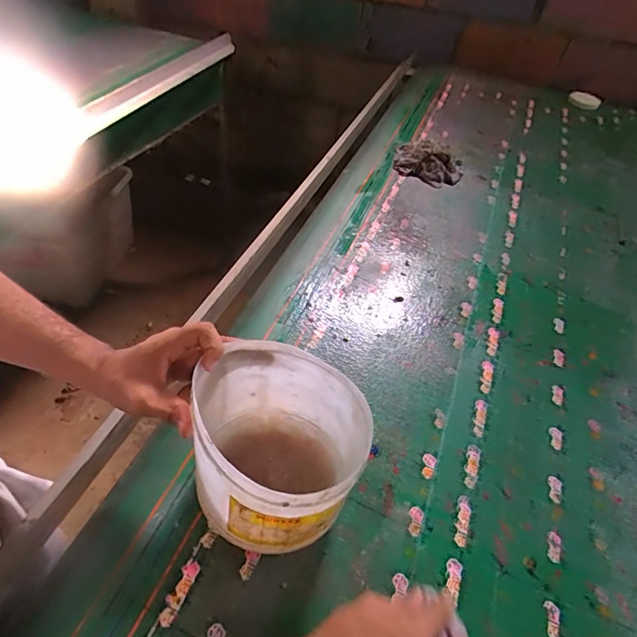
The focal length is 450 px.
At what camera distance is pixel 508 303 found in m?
0.79

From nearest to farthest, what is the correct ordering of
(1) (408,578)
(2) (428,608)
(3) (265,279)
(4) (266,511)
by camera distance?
(4) (266,511) < (2) (428,608) < (1) (408,578) < (3) (265,279)

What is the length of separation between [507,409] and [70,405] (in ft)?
4.56

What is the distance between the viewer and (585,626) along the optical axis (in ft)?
1.49

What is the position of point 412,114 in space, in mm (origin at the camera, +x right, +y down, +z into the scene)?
(260, -571, 1285)

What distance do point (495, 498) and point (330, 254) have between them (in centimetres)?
47.8

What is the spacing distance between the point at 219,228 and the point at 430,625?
7.467 ft

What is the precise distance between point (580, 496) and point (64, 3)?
2453 millimetres

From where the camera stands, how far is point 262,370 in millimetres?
480

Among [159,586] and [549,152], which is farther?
[549,152]

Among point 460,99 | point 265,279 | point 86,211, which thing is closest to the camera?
point 265,279

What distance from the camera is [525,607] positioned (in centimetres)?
46.0

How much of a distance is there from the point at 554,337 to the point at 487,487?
12.25 inches

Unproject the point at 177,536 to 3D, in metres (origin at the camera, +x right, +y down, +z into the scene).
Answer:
(-0.150, 0.231, 0.462)

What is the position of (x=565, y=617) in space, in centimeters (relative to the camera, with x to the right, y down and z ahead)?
(25.2, 30.6, 45.8)

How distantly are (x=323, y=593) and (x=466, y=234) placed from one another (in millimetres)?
703

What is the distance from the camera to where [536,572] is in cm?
48.5

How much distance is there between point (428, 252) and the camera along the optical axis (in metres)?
0.85

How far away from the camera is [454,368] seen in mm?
668

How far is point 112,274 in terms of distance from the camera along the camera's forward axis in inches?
76.26

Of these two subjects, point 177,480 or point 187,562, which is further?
point 177,480

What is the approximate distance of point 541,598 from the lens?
46.7cm

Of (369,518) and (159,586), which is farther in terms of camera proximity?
(369,518)
